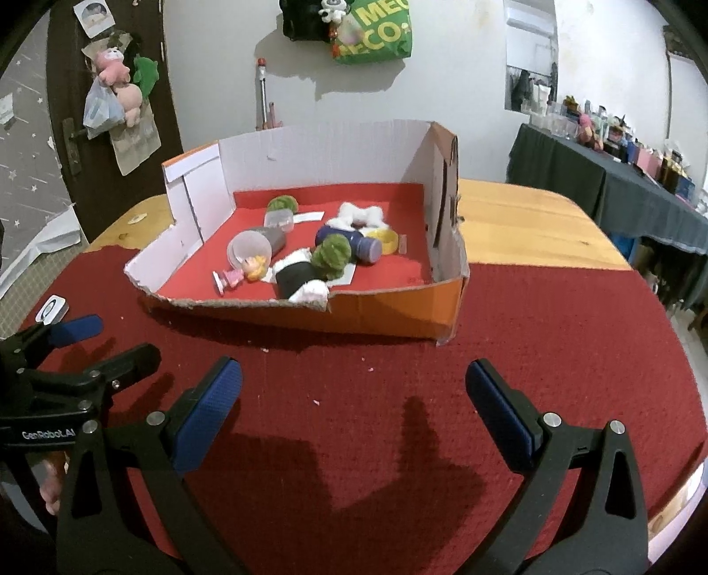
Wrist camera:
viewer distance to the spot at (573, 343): 155 millimetres.
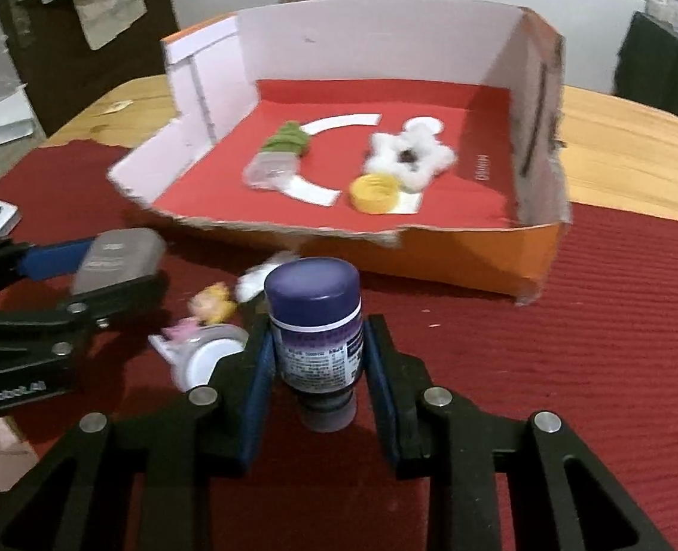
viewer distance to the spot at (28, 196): 324 millimetres.
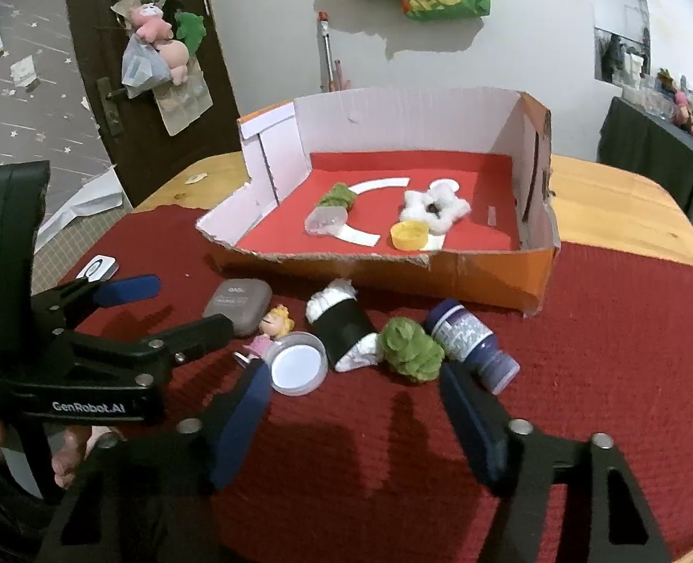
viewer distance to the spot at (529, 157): 232 millimetres.
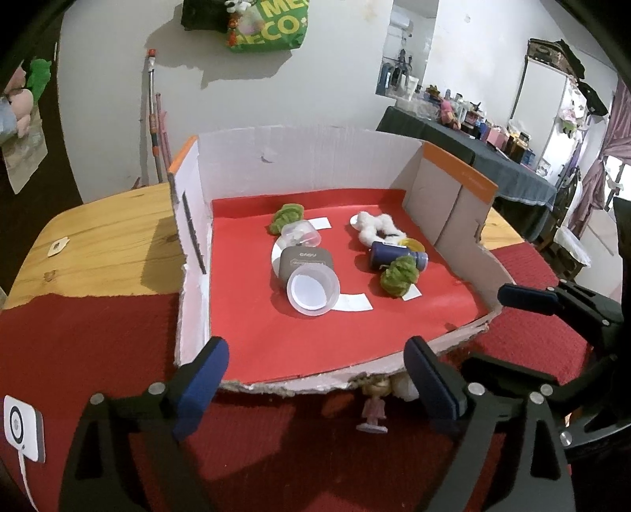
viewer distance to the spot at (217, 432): 127 millimetres.
